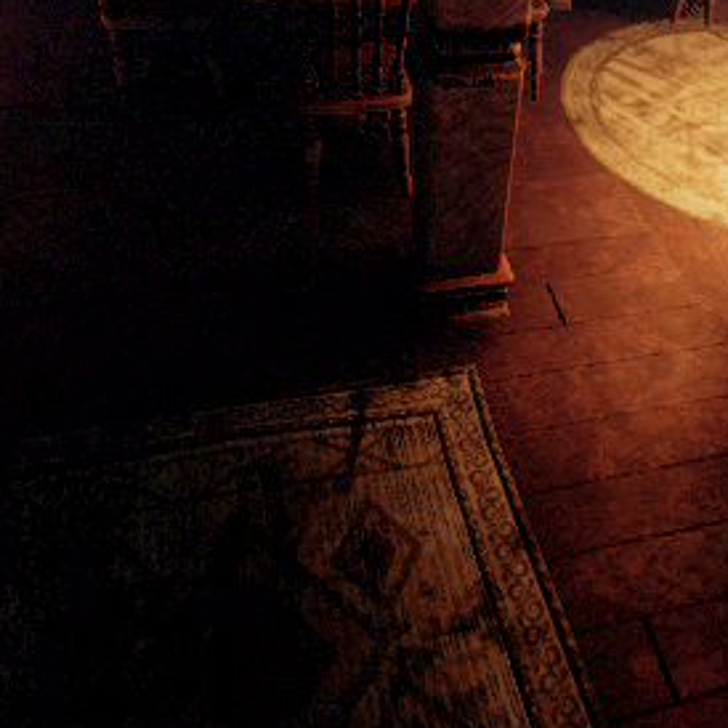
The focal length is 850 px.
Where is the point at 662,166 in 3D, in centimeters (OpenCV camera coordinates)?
(153, -101, 407)

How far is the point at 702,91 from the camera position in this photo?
4575 millimetres

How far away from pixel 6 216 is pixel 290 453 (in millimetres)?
1857

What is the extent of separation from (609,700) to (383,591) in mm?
706

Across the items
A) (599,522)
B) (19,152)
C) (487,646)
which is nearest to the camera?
(487,646)

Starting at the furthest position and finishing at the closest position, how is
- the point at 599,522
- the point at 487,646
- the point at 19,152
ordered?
the point at 19,152 → the point at 599,522 → the point at 487,646

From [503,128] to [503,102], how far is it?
102mm

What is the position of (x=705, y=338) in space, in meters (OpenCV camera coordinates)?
(1.40, -0.10, 3.28)

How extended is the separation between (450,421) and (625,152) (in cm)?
201

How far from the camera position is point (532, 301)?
3.45m

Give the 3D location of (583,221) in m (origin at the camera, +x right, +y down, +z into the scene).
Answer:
(1.04, -0.67, 3.81)

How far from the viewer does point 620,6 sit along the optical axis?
5378mm

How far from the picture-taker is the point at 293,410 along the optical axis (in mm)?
3076

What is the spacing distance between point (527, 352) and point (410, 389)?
0.50m

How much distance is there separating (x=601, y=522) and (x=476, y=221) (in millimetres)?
1145

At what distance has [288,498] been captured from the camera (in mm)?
2821

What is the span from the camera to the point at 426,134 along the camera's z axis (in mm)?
2870

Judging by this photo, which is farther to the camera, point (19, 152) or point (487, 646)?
point (19, 152)

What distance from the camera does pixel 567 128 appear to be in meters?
4.35

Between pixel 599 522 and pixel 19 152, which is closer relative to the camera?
pixel 599 522

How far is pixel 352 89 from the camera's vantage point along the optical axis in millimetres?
3521

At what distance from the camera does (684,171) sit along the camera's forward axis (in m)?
4.04
